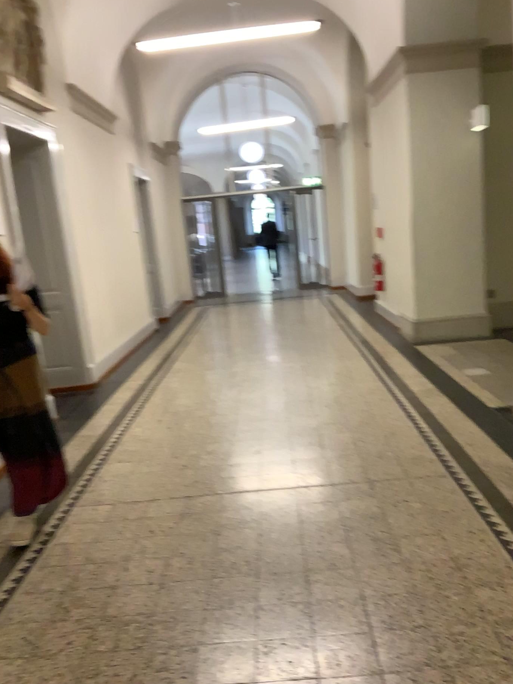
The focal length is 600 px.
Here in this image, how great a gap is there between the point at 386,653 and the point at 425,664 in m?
0.13

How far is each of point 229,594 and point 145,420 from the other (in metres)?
2.52

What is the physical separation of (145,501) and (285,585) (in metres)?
1.15

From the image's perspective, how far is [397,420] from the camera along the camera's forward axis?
412 cm

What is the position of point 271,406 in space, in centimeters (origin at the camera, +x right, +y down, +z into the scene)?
(12, 51, 477)

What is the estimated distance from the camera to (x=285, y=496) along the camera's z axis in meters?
3.17

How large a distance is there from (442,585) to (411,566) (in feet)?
0.55

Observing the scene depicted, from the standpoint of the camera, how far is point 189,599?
2.35 m

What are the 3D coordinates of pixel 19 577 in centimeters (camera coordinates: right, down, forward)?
(-104, 103, 264)

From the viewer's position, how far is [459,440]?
12.0 ft

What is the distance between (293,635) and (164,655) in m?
0.45

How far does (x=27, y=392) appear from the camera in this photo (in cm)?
308

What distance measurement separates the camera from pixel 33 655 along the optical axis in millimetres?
2141

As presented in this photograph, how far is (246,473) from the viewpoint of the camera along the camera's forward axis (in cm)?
351

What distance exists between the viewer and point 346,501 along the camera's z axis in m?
3.03

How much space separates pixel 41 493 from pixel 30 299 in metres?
1.00

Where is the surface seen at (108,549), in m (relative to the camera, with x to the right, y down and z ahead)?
(-0.69, 0.97, 2.80)

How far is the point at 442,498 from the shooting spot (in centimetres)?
294
